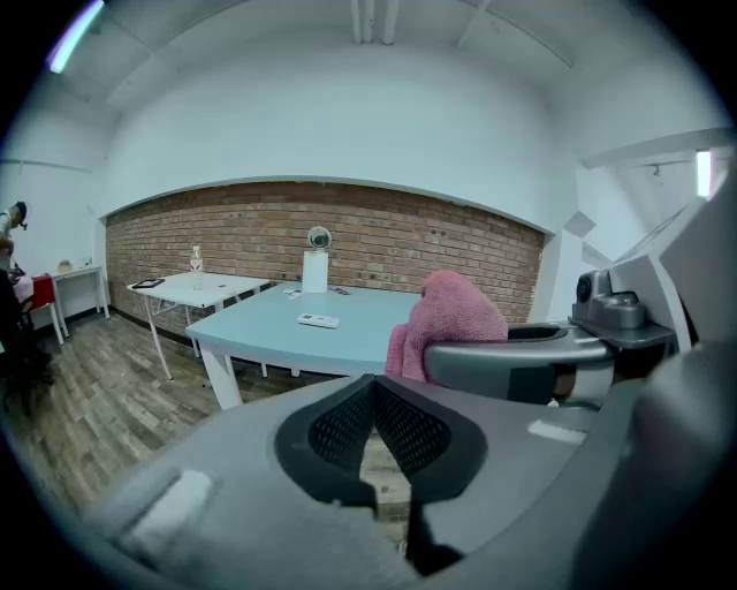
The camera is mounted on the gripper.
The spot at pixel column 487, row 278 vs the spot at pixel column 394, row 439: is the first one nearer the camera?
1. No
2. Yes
1.
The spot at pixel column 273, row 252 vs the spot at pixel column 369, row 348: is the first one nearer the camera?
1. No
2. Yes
1.
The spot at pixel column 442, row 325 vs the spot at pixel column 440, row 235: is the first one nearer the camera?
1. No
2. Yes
2.
